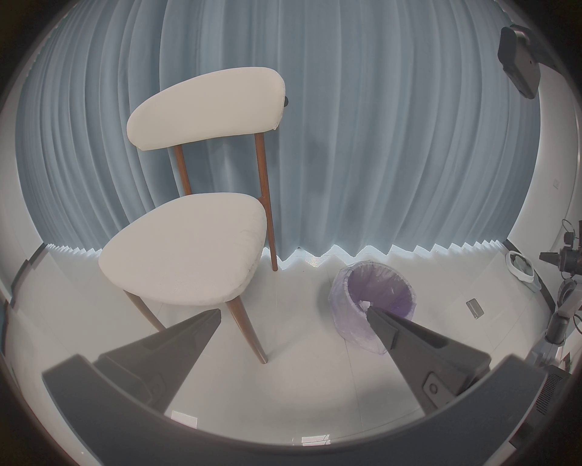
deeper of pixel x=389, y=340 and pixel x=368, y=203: pixel x=368, y=203
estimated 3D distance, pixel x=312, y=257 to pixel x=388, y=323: 0.870 meters
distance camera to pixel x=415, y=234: 0.806 meters
